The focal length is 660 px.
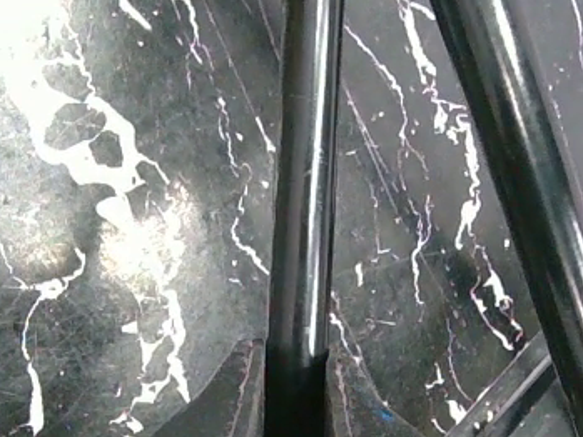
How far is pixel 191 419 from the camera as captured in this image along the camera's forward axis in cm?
9.5

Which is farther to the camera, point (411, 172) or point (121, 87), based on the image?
point (411, 172)

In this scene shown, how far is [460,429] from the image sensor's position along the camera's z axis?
0.916ft

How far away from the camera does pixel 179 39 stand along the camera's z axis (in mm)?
192

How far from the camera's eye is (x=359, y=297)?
238 mm

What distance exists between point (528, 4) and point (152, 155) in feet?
0.609

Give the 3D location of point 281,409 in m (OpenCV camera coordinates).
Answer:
(-0.002, 0.038, 0.126)

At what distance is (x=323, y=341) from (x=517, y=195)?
0.054 m

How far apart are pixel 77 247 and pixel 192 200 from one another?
0.121 ft

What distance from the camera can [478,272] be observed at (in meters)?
0.277

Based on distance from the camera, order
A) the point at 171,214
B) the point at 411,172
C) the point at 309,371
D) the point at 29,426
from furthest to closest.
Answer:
1. the point at 411,172
2. the point at 171,214
3. the point at 29,426
4. the point at 309,371

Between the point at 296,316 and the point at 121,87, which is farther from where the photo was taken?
the point at 121,87

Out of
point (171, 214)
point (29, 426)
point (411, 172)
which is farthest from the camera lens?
point (411, 172)

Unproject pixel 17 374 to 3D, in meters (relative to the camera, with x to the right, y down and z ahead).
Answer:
(-0.072, 0.041, 0.169)

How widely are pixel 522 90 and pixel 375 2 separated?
4.29 inches

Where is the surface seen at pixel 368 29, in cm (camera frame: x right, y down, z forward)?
(2.7, -6.5, 23.3)

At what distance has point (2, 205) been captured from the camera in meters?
0.165

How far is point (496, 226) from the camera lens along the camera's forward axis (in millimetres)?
282

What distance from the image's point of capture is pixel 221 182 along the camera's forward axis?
20.2 cm

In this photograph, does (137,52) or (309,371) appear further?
(137,52)

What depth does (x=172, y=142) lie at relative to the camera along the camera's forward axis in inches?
7.55

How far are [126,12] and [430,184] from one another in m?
0.130

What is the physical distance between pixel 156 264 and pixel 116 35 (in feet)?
0.208
